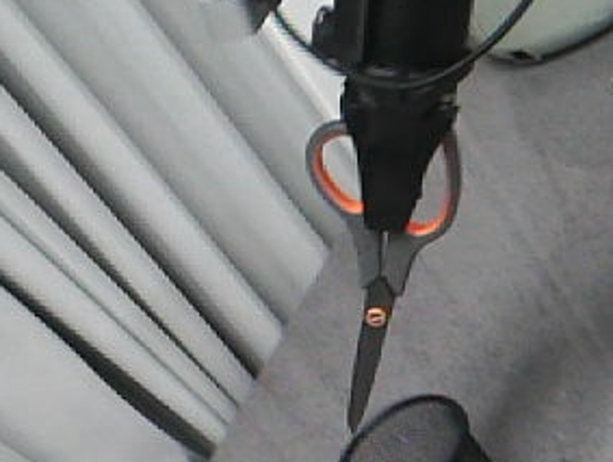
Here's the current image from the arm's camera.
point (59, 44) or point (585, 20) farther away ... point (585, 20)
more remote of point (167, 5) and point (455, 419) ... point (167, 5)
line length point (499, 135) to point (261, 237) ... 26.1cm
